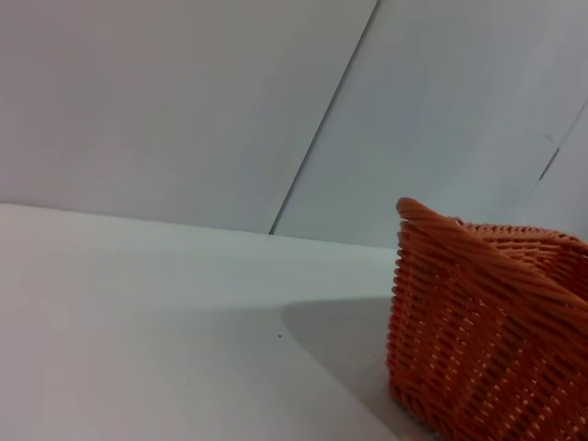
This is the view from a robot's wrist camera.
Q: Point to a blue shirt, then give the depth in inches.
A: I can't spot any blue shirt.
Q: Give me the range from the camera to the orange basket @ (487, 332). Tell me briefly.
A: Roughly 9in.
